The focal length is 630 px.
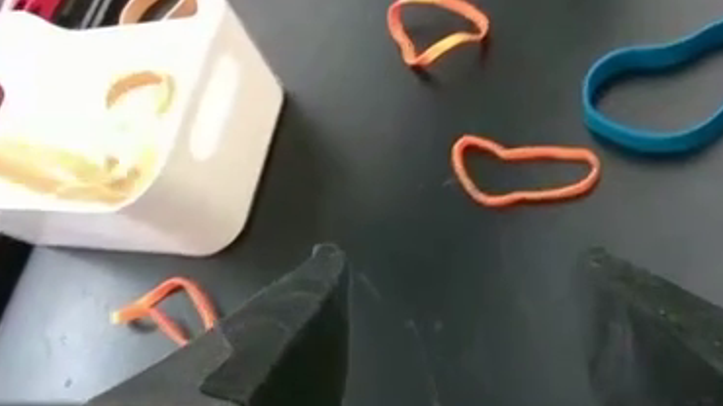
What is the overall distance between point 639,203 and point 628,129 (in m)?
0.035

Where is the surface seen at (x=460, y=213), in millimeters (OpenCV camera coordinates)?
(50, 5, 316)

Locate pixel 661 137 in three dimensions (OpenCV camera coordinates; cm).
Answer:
(13.6, -3.0, 27.5)

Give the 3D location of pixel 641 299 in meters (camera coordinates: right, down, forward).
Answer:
(0.036, 0.012, 0.080)

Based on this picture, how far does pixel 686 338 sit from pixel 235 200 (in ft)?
1.004

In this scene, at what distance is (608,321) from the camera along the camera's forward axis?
88mm

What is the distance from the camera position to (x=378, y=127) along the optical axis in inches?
14.22

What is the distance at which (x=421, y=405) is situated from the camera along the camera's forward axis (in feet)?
0.935

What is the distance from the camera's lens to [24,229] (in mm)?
389

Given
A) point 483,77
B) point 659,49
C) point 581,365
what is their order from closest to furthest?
1. point 581,365
2. point 659,49
3. point 483,77

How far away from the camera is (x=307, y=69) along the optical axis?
404 millimetres

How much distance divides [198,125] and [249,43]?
67mm

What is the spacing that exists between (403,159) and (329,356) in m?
0.260

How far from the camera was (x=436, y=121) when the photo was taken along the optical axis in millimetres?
345

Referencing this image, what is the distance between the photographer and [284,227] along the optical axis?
1.177 ft

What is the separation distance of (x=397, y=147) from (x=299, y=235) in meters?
0.072

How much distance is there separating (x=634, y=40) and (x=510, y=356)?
17.4 cm

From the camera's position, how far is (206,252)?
0.364 m

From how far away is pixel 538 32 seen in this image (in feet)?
1.123

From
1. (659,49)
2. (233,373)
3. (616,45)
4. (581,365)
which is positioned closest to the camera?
(233,373)

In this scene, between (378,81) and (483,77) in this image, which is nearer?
(483,77)

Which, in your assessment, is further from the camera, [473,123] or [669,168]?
[473,123]

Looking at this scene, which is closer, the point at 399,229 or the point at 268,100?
the point at 399,229
